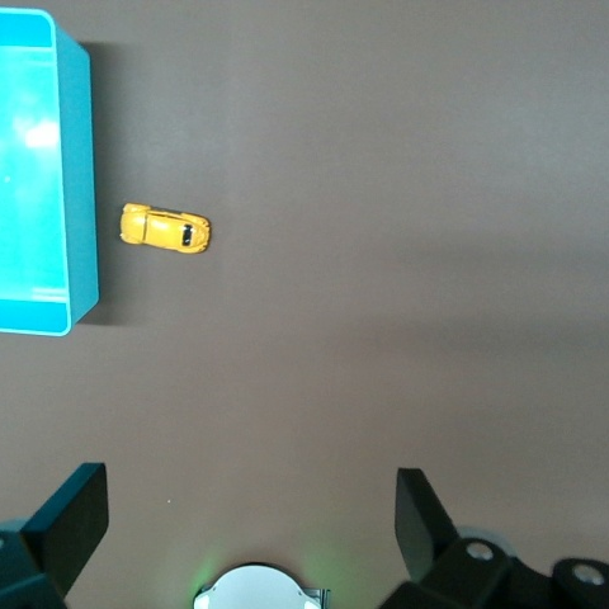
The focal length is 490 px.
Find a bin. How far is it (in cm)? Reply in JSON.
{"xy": [78, 190], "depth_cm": 54.7}
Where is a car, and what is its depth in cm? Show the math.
Position in the image: (166, 231)
Opposite edges: (121, 221), (210, 237)
Apparent span = sqrt((210 - 121)^2 + (237 - 221)^2) = 90 px
Real span ≈ 10.6 cm
Distance from the camera = focal length * real span / apparent span = 490 * 10.6 / 90 = 57.7 cm
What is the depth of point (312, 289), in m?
0.617
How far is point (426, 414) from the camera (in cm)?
65.2
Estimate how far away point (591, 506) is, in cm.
67.7
